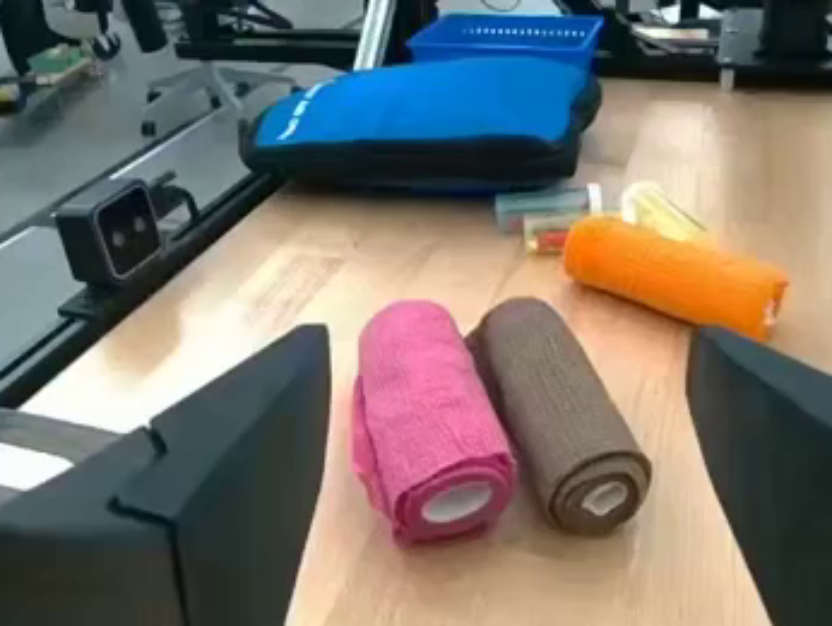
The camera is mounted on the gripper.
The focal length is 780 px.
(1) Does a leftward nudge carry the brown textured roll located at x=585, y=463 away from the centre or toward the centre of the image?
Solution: toward the centre
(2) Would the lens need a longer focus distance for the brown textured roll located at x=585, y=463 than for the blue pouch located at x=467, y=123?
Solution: no
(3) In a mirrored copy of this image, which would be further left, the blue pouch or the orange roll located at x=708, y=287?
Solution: the orange roll
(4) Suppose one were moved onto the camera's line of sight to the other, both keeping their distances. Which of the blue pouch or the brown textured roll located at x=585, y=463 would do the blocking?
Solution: the brown textured roll
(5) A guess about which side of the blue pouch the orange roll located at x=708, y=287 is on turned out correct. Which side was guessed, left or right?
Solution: right
